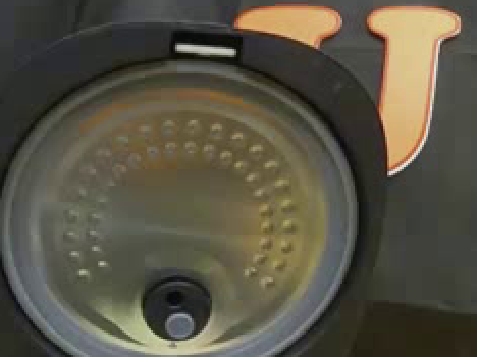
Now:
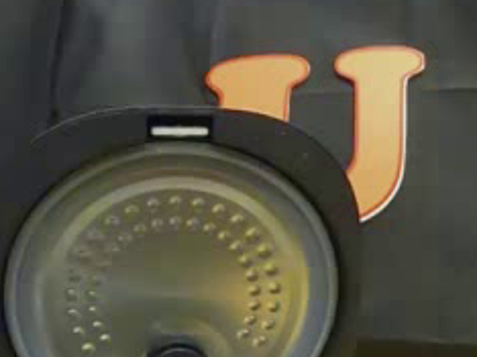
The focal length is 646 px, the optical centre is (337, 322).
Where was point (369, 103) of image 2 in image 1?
[400, 61]
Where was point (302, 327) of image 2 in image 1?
[314, 271]
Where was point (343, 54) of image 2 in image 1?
[377, 11]
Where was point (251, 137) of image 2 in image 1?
[281, 63]
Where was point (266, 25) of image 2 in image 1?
out of view
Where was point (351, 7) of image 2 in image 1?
out of view
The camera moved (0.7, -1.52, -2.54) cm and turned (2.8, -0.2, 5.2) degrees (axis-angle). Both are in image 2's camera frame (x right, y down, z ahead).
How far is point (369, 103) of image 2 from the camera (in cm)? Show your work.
Same point in image 1: (400, 61)
Lens distortion: too large to triangulate
Depth by eye ≈ 76.6 cm
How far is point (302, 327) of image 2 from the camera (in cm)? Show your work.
Same point in image 1: (314, 271)
Lens distortion: too large to triangulate
Depth by eye ≈ 36.6 cm
